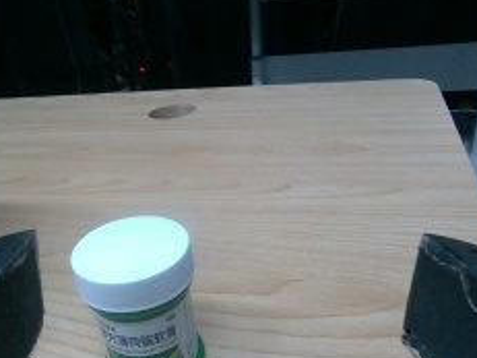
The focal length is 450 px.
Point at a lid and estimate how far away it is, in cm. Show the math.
Pixel: (133, 263)
Opposite edges: (75, 275), (191, 252)
Span in the image = √((191 − 75)² + (275 − 252)²) = 118 px
Real span ≈ 3.7 cm
Distance = focal length × real span / span in the image = 450 × 3.7 / 118 = 14.1 cm
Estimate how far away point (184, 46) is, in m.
2.036
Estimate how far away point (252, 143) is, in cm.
36.3
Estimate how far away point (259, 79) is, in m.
1.612
